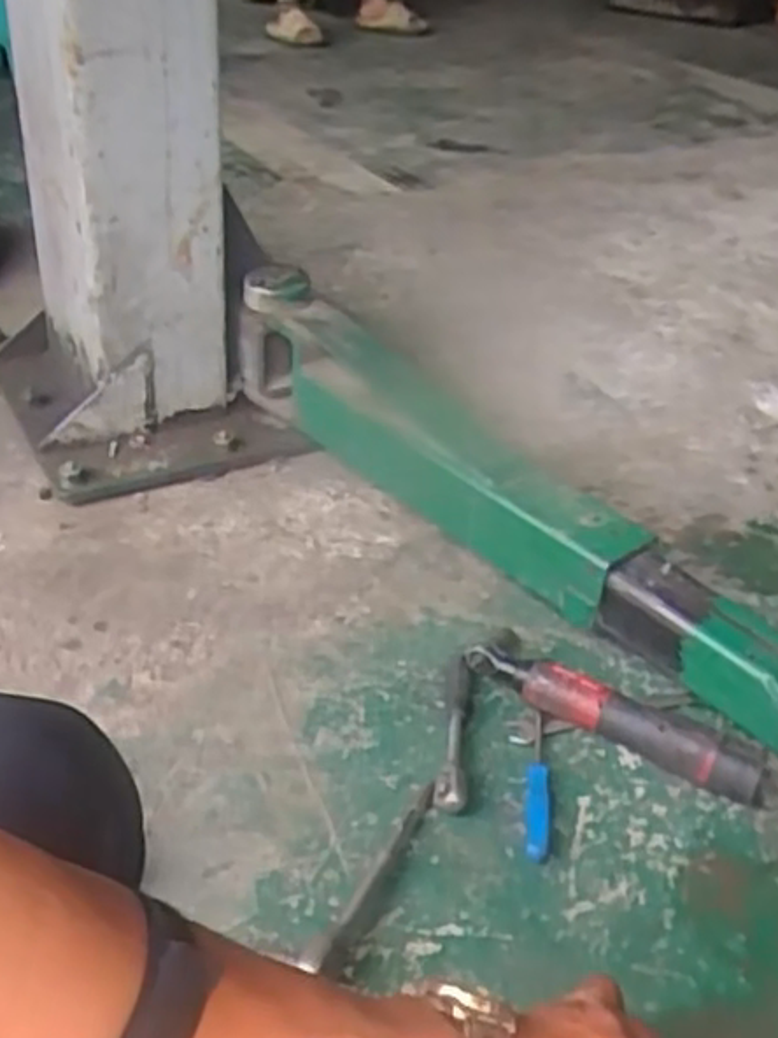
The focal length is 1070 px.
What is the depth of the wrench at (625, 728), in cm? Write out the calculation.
Edges: (469, 656), (765, 782)
Real span across the line of sight ~ 31.1 cm
Apparent span = sqrt((765 - 469)**2 + (782 - 656)**2) = 322 px
Depth = focal length * real span / apparent span = 1070 * 31.1 / 322 = 103.3 cm
